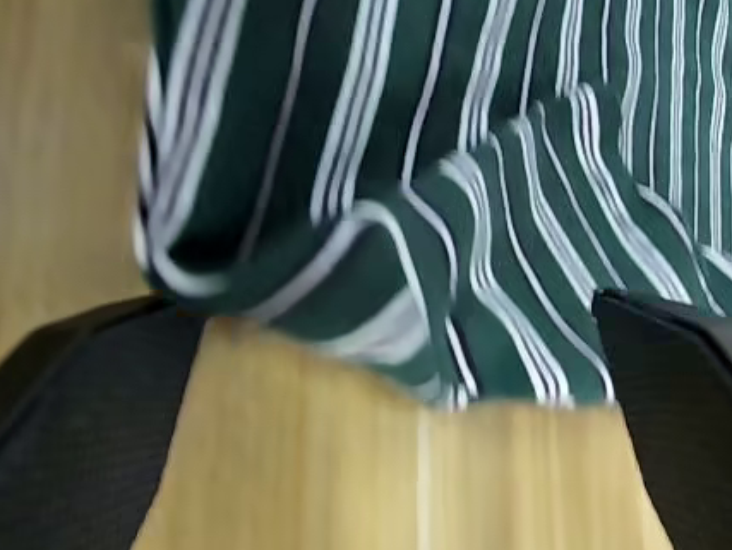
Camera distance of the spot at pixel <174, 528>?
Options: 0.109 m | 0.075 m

0.109 m

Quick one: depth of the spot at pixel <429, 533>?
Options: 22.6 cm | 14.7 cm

14.7 cm

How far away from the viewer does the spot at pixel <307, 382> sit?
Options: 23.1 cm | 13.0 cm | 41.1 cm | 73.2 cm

13.0 cm

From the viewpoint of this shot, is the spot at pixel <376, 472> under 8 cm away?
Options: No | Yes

No

